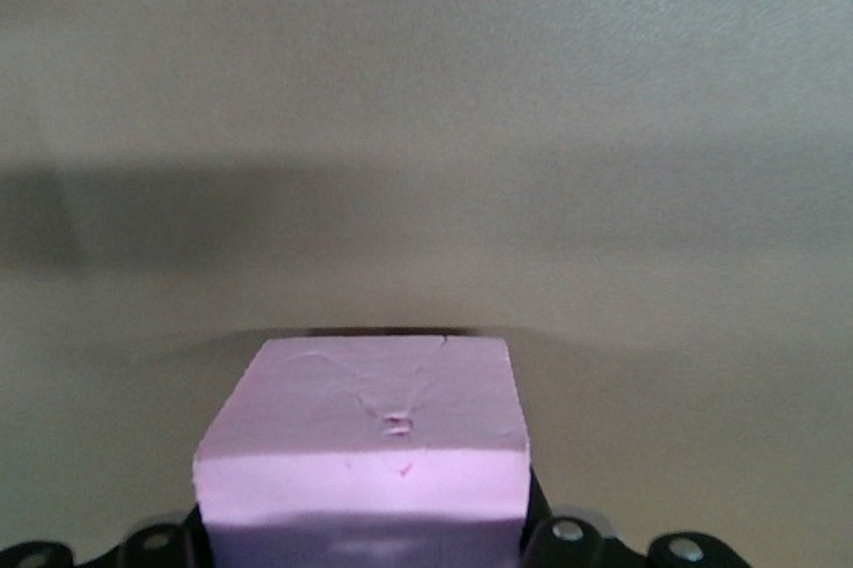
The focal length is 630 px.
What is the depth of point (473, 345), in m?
0.159
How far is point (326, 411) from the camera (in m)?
0.123
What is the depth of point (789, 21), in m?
0.160
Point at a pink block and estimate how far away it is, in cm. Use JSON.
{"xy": [363, 463], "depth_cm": 11.0}
